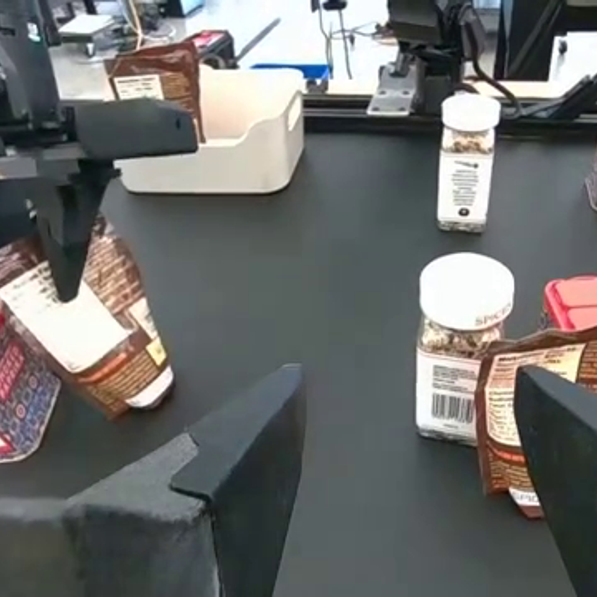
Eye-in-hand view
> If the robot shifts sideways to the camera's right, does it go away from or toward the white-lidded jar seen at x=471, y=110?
toward
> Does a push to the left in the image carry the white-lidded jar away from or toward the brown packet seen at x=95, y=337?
toward
